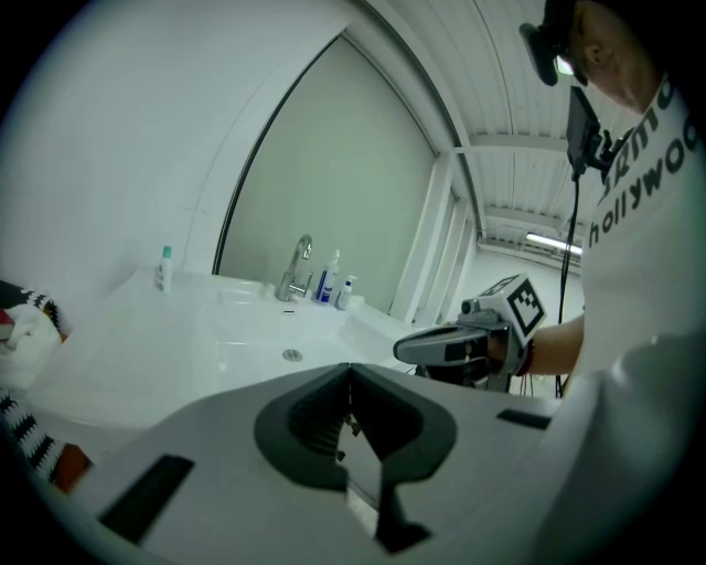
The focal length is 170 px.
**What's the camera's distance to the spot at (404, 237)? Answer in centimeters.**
152.7 cm

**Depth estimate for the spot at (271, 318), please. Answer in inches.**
20.8 in

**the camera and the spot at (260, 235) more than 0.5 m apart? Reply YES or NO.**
YES

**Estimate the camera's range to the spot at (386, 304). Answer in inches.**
65.1 in

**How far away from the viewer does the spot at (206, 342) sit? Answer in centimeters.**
35.9 cm

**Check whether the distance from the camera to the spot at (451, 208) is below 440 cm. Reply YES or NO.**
YES

